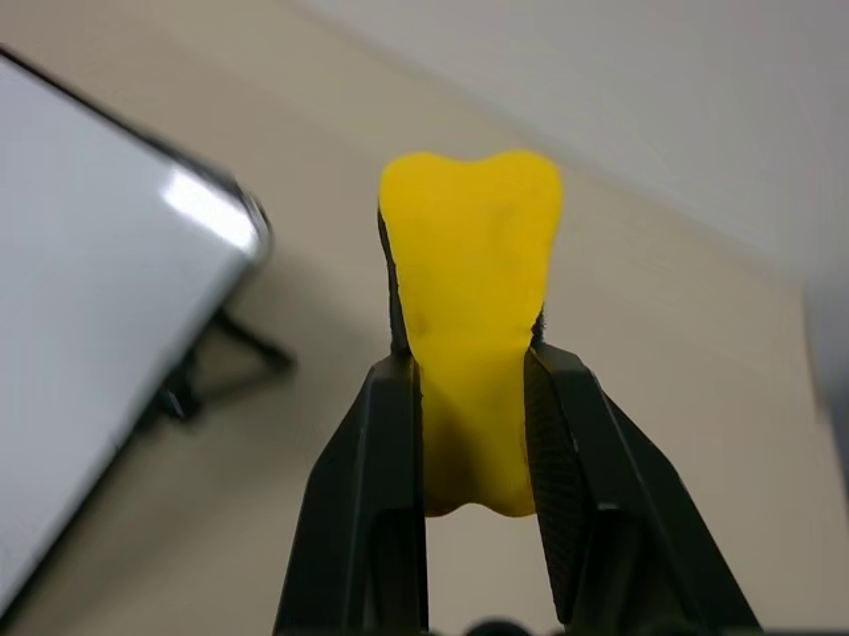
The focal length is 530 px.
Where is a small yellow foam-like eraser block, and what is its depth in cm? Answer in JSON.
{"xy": [470, 224], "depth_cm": 10.0}
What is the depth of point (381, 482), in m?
0.064
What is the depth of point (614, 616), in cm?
6.6
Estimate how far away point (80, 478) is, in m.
0.204
